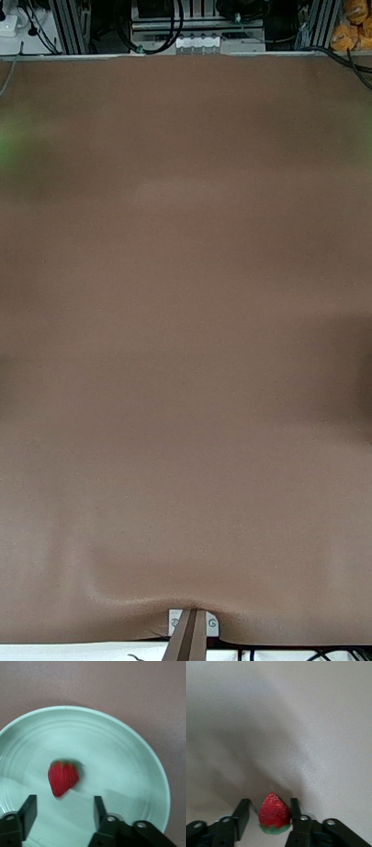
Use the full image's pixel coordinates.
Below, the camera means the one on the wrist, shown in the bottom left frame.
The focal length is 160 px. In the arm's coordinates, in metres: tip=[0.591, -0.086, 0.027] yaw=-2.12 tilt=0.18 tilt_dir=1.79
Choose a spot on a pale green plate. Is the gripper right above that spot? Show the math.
Pale green plate: at (124, 754)
Spot straight below the gripper: (69, 795)
Error right in the picture ≈ 0.060 m
Error up in the picture ≈ 0.052 m
Picture right, in the arm's axes = (cos(yaw), sin(yaw)) = (cos(-2.12), sin(-2.12)) = (-0.522, -0.853)
Picture up, in the arm's axes = (-sin(yaw), cos(yaw)) = (0.853, -0.522)
Move = error right × picture right + error up × picture up = 0.060 × (-0.522, -0.853) + 0.052 × (0.853, -0.522) = (0.013, -0.078) m
Goal = tip + move = (0.591, -0.086) + (0.013, -0.078) = (0.604, -0.164) m
Distance to move = √(0.013² + (-0.078)²) = 0.079 m
Lined up (within 0.02 m)? 0.079 ≥ 0.02, so no
